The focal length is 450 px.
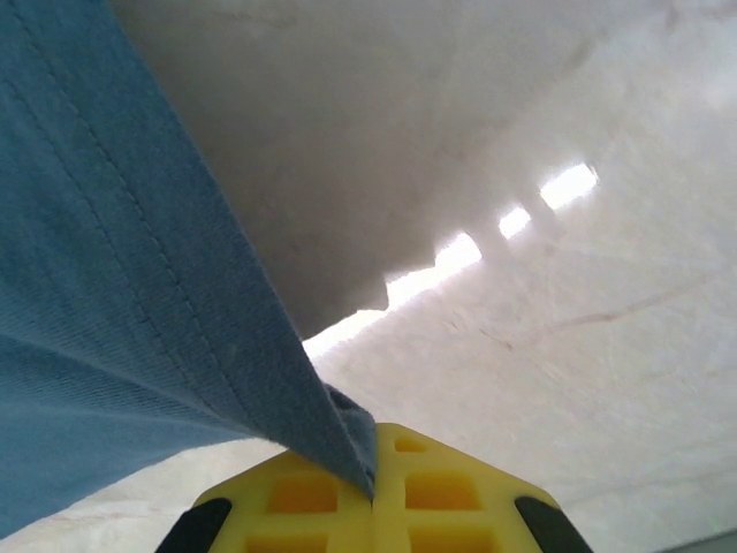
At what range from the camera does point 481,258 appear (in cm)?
11.7

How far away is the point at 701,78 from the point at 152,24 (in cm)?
11.6

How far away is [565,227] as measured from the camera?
4.42 inches

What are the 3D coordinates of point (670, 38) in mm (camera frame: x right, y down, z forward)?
(63, -49, 92)

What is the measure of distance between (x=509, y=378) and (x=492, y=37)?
0.303 ft

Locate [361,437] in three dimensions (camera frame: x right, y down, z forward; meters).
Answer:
(0.000, 0.029, 0.082)

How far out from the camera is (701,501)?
0.524 feet

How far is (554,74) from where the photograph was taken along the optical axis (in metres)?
0.096

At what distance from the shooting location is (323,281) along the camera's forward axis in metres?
0.122

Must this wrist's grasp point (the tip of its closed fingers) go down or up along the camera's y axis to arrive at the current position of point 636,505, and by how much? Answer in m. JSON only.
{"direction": "down", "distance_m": 0.047}

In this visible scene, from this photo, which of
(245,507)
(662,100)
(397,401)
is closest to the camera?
(245,507)

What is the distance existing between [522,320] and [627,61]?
0.066m

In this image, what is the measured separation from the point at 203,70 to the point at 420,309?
7.9cm

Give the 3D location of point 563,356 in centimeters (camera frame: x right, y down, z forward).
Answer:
(5.8, 2.3, 13.1)

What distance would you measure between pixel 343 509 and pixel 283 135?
7.8cm

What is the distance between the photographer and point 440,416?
14.4 centimetres

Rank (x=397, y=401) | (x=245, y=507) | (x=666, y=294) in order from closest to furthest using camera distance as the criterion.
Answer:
1. (x=245, y=507)
2. (x=666, y=294)
3. (x=397, y=401)

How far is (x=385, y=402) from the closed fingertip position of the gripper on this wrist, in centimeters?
5.0

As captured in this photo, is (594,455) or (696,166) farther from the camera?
(594,455)

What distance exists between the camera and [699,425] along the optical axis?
0.467 feet

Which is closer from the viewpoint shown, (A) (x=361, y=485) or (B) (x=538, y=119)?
(A) (x=361, y=485)

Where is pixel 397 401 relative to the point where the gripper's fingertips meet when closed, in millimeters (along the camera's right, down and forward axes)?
(9, 4, 49)

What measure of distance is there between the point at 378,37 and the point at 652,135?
0.065m

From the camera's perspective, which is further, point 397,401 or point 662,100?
point 397,401

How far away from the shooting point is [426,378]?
0.137 m

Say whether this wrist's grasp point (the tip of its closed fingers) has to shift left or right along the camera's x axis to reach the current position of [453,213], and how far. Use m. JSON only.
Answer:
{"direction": "right", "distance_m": 0.021}

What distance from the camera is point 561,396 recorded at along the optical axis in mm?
139
